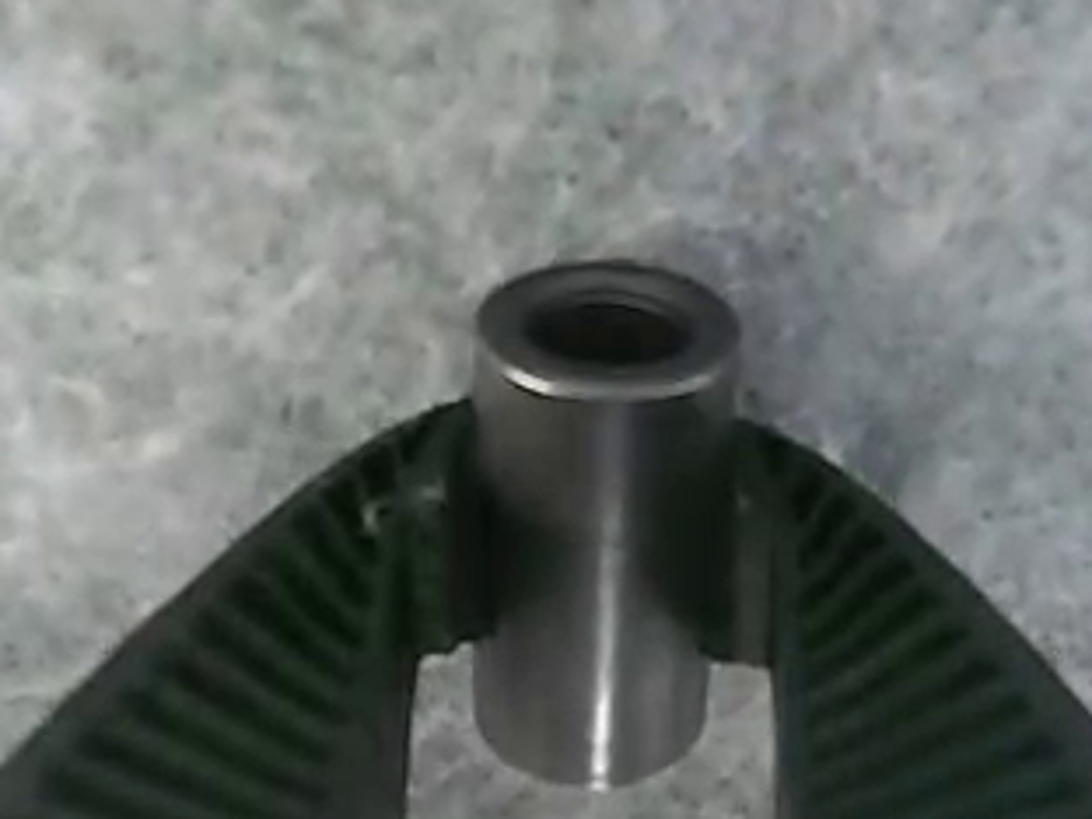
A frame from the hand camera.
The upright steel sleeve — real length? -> Around 39 millimetres
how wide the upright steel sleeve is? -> Around 16 millimetres
